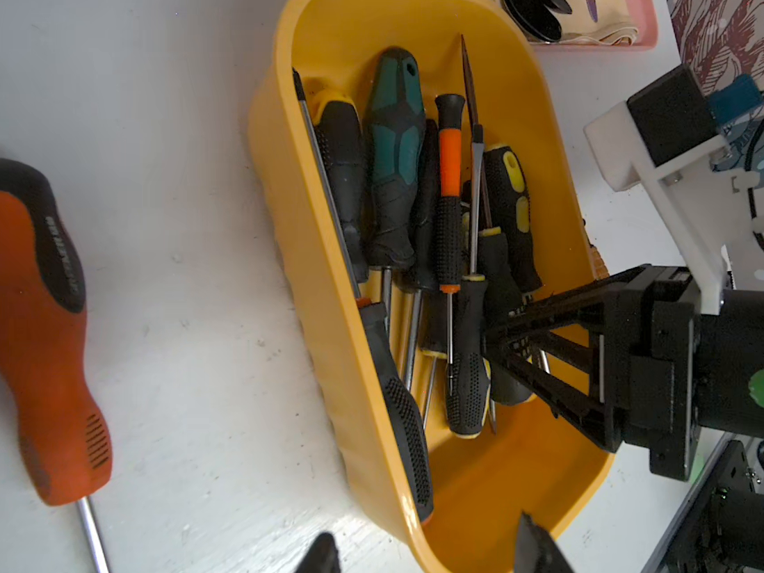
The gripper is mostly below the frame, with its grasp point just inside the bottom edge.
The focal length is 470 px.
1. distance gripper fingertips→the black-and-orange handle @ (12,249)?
0.139 meters.
